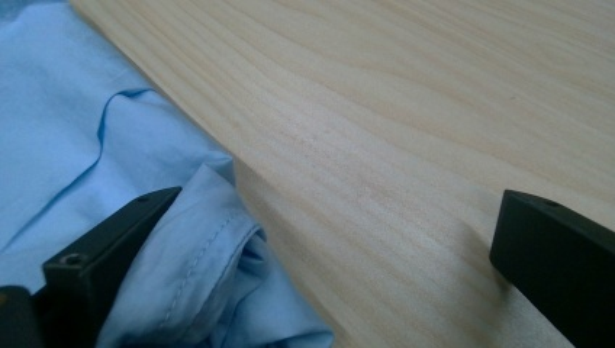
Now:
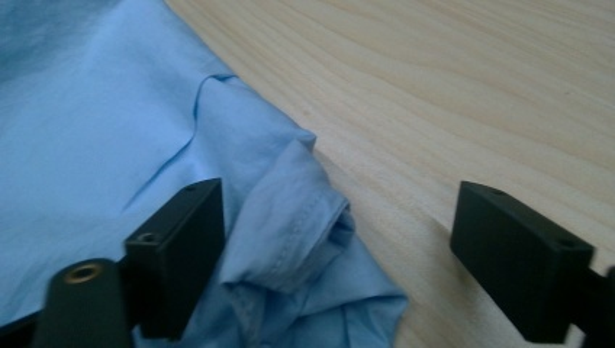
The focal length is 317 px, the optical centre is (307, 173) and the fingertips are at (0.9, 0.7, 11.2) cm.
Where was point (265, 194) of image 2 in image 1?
[162, 233]
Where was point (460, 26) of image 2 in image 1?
[406, 24]
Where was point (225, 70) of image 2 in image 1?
[139, 82]
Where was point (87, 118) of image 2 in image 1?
out of view
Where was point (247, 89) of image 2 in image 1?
[161, 105]
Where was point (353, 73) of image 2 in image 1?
[290, 77]
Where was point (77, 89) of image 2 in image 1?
out of view
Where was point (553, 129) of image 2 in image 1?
[498, 138]
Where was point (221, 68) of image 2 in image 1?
[134, 81]
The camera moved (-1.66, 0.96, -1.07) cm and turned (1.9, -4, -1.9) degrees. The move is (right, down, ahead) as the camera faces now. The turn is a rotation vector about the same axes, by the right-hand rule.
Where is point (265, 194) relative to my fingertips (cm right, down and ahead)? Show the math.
Same point in image 1: (162, 233)
Lens distortion: small
With the camera's turn undone = (162, 233) rotated by (-1.9, 4, 1.9) degrees = (185, 238)
Shift in x = 185 - 265 = -80 px
Pixels from centre = 185 - 307 = -122 px
Depth = (focal length * move right - pixels from centre * move ahead) / shift = (317 * (-1.66) - (-122) * (-1.07)) / (-80) = (-526.22 - 130.54) / (-80) = -656.76 / (-80) = 8.2 cm
Right of the camera = (x - centre x) * depth / focal length = (265 - 307) * 8.2 / 317 = -1.1 cm
Down from the camera = (y - centre y) * depth / focal length = (194 - 173) * 8.2 / 317 = 0.5 cm
Offset = (right, down, depth) - fingertips = (-1.1, 0.5, 8.2) - (0.9, 0.7, 11.2) = (-2.0, -0.2, -3.0) cm
Would the fingertips close on that exact spot? maybe
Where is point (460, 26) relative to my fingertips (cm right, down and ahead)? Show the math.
Same point in image 1: (406, 24)
Lens distortion: small
With the camera's turn undone = (406, 24) rotated by (-1.9, 4, 1.9) degrees = (434, 37)
Shift in x = 434 - 460 = -26 px
Pixels from centre = 434 - 307 = 127 px
Depth = (focal length * move right - pixels from centre * move ahead) / shift = (317 * (-1.66) - 127 * (-1.07)) / (-26) = (-526.22 - (-135.89)) / (-26) = -390.33 / (-26) = 15.0 cm
Right of the camera: about 7.3 cm
Down from the camera: about -7.1 cm
Offset = (right, down, depth) - fingertips = (7.3, -7.1, 15.0) - (0.9, 0.7, 11.2) = (6.4, -7.8, 3.8) cm
Would the fingertips close on that exact spot? no
